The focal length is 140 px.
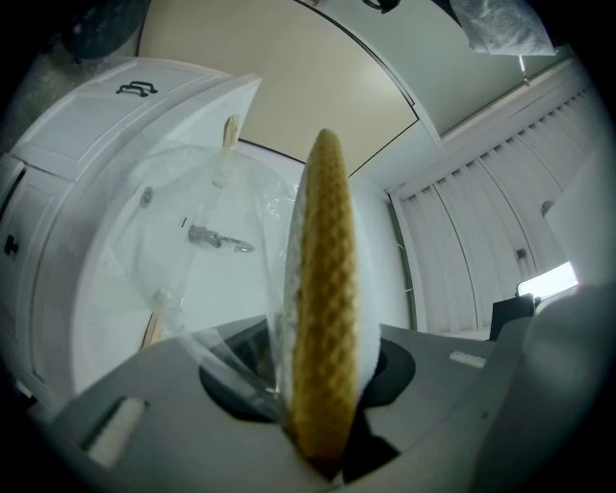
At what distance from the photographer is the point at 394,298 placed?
1204mm

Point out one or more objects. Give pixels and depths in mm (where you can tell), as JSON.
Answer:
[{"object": "plastic bag", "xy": [207, 261], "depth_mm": 520}, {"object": "slipper", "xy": [324, 290]}]

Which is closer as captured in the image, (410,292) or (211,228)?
(211,228)

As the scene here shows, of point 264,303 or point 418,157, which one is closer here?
point 264,303

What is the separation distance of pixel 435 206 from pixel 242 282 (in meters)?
2.145

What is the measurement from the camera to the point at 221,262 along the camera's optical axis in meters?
0.553

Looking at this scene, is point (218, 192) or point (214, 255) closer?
point (214, 255)

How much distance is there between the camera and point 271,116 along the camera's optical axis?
2.364ft

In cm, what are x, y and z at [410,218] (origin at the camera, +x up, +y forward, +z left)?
(35.1, 169.9, -137.1)

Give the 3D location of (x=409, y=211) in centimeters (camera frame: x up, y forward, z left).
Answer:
(45.1, 173.1, -138.7)

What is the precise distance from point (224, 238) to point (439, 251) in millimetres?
1948

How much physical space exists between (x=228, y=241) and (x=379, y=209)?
1707 millimetres

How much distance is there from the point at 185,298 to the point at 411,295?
1883 mm

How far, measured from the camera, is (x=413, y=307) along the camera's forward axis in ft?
4.265

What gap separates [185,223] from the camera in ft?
1.426

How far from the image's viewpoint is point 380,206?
173.1cm

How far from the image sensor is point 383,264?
1.270 m

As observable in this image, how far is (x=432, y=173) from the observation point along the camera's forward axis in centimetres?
144.3
